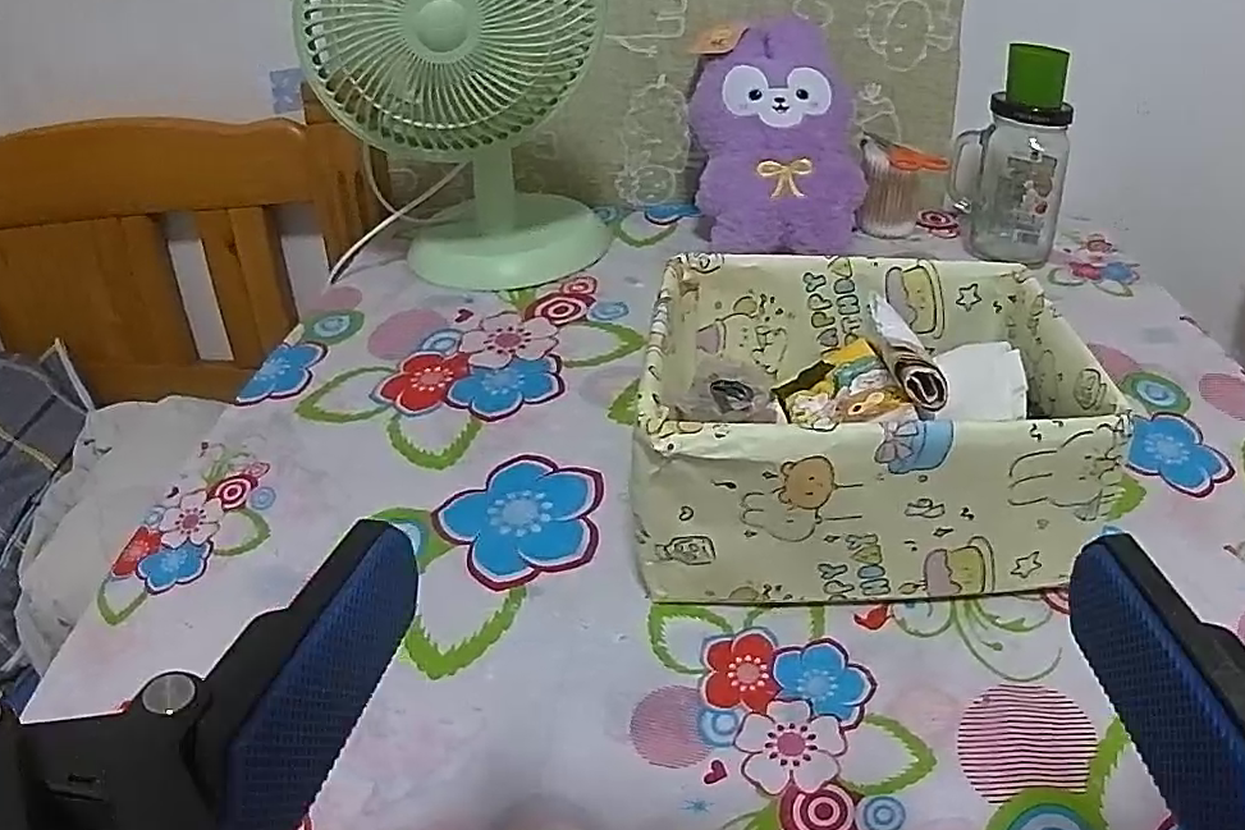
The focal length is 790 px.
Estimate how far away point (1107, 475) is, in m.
0.291
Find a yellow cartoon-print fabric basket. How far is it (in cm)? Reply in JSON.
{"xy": [875, 508], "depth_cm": 29.0}
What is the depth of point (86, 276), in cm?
70.8
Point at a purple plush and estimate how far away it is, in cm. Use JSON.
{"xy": [769, 110], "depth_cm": 62.9}
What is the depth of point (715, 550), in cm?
30.0
